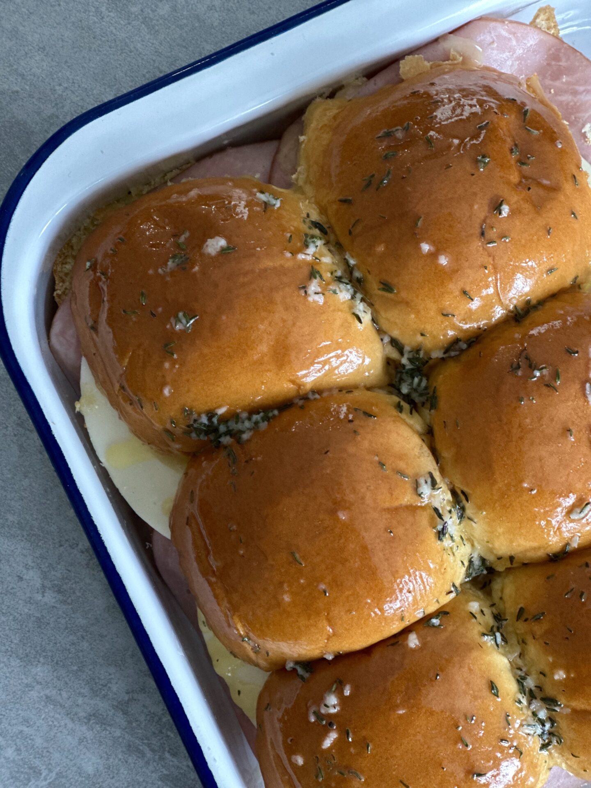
> Edge to edge, how wide is the slider bun located at (x=228, y=305)? Answer in centimeters.
6.1 cm.
> Depth of the white cheese slice located at (x=129, y=458) from the viewer? Answer in centimeters.
21.6 cm.
